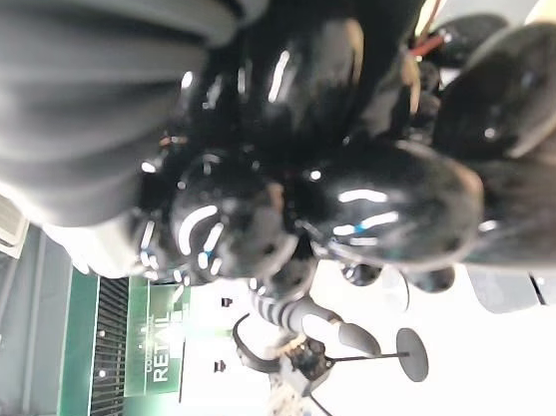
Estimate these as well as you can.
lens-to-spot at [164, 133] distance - 3 inches
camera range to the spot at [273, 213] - 3 inches
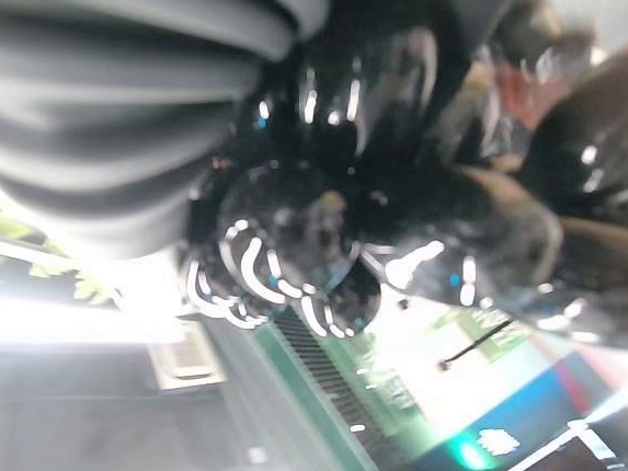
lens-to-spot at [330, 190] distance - 3 inches
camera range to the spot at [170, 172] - 3 inches
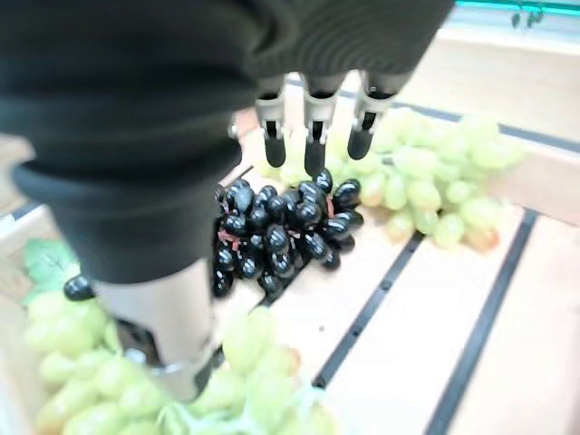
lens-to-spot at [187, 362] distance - 3 inches
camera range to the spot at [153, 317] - 3 inches
